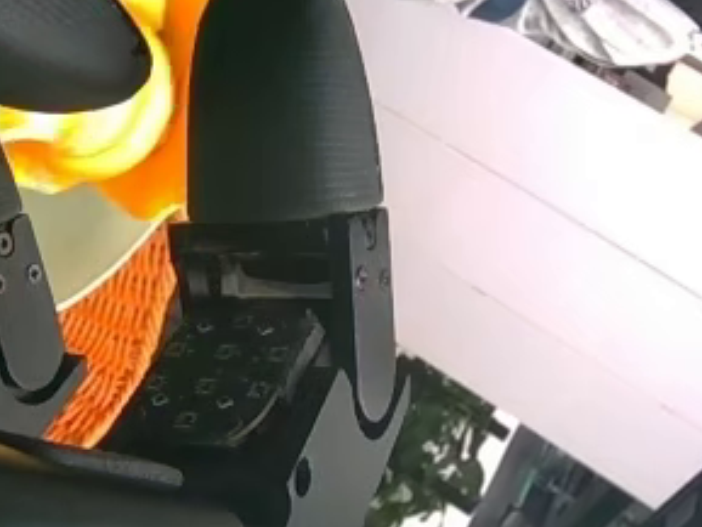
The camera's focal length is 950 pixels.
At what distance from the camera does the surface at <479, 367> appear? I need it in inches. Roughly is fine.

116 inches

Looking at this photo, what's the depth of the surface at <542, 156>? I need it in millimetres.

2516 millimetres

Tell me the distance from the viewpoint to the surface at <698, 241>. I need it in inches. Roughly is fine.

98 inches

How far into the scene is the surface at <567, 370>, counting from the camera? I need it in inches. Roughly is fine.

111 inches

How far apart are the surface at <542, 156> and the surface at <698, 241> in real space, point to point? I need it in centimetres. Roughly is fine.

44 centimetres

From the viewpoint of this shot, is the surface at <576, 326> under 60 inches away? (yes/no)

no

